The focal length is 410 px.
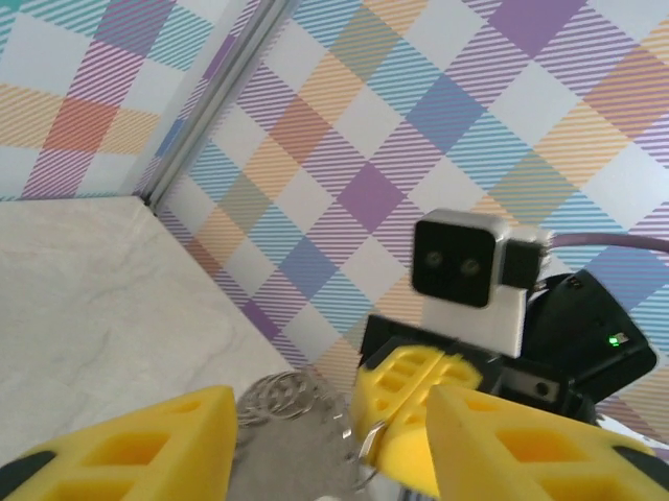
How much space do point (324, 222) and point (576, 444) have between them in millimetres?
678

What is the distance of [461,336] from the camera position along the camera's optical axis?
0.210 m

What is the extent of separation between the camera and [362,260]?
0.720m

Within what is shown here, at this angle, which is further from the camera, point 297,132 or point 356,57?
point 297,132

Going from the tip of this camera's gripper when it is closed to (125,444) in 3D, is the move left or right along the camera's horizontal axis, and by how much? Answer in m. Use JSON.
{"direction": "left", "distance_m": 0.036}

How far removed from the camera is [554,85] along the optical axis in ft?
1.890

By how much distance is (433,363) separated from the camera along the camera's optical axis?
175 mm

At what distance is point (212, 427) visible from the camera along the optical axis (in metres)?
0.077

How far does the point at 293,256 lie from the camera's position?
767mm

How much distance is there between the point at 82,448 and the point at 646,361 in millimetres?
287

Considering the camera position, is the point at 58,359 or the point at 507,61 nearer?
the point at 58,359

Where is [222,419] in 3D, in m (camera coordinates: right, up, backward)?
(-0.022, -0.034, -0.083)

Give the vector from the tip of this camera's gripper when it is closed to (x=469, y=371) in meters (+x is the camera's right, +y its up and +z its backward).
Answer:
(0.059, -0.015, -0.079)

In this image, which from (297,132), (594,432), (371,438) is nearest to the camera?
(594,432)

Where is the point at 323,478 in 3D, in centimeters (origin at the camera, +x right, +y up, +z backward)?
(-0.2, -7.8, -14.1)

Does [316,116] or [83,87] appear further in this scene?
[316,116]

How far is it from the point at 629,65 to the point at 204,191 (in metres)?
0.716

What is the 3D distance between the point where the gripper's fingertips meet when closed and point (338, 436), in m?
0.057

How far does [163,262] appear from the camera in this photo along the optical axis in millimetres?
696

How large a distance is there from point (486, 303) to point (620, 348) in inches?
4.04

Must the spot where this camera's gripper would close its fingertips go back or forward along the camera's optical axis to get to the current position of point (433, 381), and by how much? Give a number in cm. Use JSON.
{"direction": "forward", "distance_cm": 6.9}

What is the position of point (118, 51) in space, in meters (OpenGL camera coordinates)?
(-0.286, 0.273, -0.553)

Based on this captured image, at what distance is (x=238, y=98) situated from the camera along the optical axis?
757mm

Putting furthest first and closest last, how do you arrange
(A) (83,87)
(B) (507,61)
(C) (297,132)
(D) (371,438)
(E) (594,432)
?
(C) (297,132), (B) (507,61), (A) (83,87), (D) (371,438), (E) (594,432)

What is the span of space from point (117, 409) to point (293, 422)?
0.404 m

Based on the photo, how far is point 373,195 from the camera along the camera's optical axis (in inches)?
27.40
